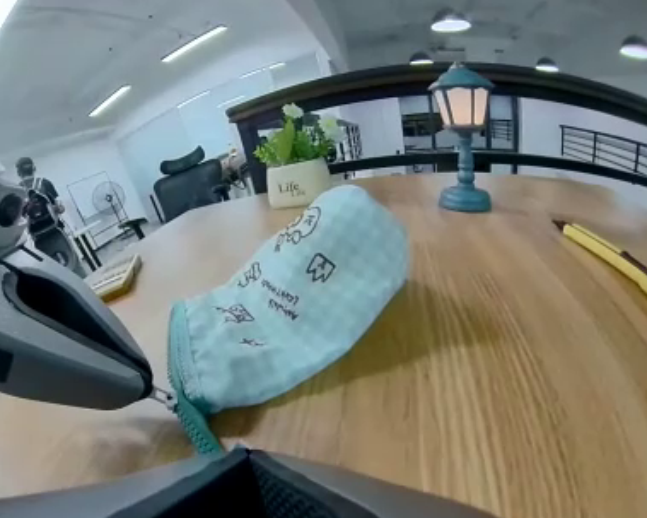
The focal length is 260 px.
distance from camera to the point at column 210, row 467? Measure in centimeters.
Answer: around 6.6 cm
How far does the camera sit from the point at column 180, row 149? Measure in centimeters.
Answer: around 445.7 cm
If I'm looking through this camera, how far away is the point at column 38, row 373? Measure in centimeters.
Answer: around 5.4 cm
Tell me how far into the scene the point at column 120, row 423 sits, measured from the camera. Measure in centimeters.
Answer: around 10.4 cm
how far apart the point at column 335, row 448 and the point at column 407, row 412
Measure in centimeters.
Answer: around 3.9 cm
